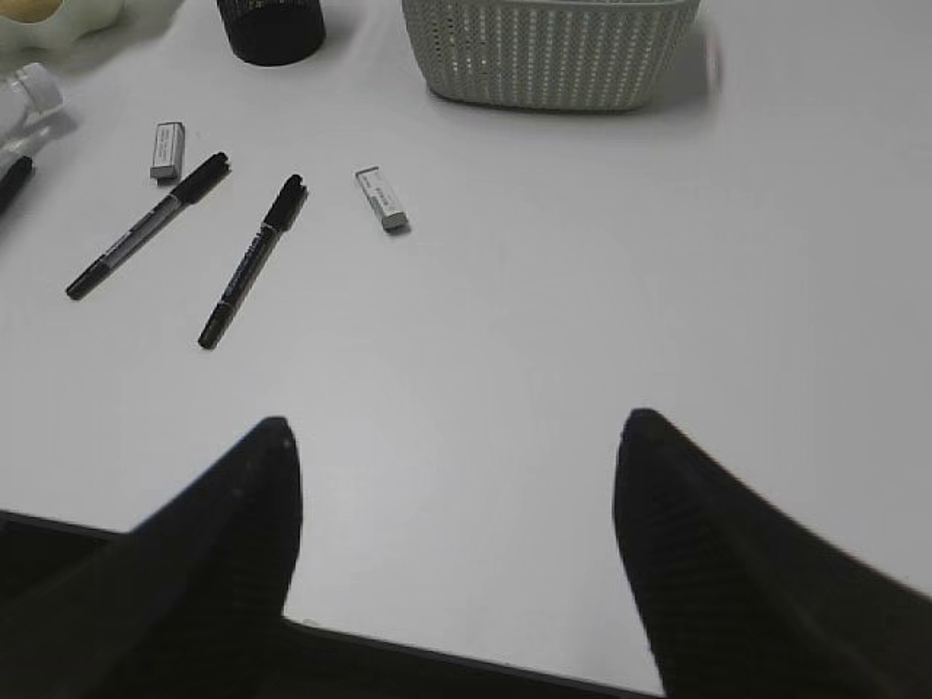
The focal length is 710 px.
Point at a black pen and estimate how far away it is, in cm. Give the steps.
Position in the image: (198, 182)
Edge pixels: (68, 293), (226, 160)
Size in pixels = sqrt((226 - 68)^2 + (293 - 160)^2) = 207 px
Physical size: about 13.2 cm
Depth = focal length * physical size / size in pixels = 710 * 13.2 / 207 = 45.3 cm
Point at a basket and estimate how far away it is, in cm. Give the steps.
Position in the image: (532, 54)
Edge pixels: (415, 55), (672, 55)
Size in pixels = 672 - 415 = 257 px
Physical size: about 17.5 cm
Depth = focal length * physical size / size in pixels = 710 * 17.5 / 257 = 48.3 cm
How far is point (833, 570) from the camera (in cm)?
7.6
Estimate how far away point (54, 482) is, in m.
0.361
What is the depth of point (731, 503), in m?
0.090
